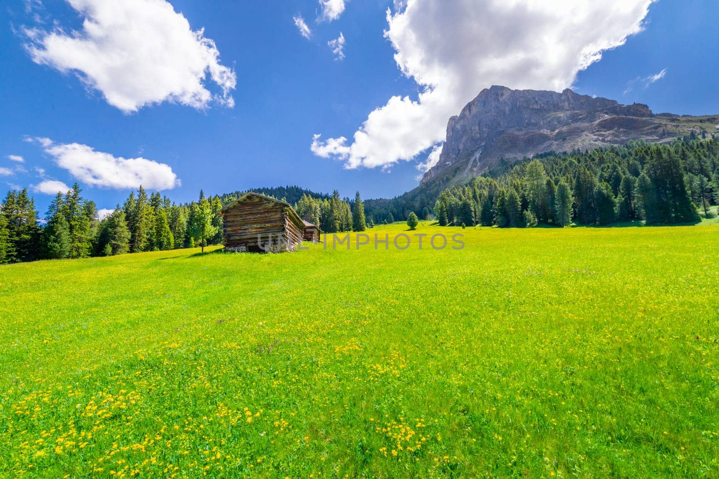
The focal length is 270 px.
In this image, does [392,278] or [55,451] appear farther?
[392,278]

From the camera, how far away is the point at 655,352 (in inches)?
365

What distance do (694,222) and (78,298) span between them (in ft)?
409

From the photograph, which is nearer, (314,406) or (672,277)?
(314,406)

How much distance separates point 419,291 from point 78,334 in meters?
21.1

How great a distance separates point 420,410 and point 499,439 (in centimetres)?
202

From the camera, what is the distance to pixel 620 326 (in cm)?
1125

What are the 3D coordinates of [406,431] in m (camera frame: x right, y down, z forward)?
(1.22, 5.06, 7.03)

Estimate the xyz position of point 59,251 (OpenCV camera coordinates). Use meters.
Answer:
(-64.67, 2.62, 57.66)

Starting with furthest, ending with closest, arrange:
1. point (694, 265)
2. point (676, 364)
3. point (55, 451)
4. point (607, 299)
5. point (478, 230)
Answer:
point (478, 230), point (694, 265), point (607, 299), point (676, 364), point (55, 451)

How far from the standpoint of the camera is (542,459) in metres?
6.05

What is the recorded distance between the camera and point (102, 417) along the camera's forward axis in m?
8.02

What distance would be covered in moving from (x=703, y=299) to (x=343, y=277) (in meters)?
22.2

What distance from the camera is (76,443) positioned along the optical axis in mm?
6973

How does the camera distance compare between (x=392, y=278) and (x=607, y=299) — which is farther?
(x=392, y=278)

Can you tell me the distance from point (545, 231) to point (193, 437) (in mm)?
69925

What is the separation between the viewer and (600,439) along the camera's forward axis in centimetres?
635

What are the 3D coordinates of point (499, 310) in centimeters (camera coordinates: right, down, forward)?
(737, 377, 1410)

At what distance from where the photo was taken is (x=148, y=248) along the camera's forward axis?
259 ft

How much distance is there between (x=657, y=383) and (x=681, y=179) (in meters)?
107

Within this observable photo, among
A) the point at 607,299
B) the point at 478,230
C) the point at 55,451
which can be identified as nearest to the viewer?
the point at 55,451

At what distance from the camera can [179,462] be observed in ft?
21.2

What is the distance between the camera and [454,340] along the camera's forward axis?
11.5m
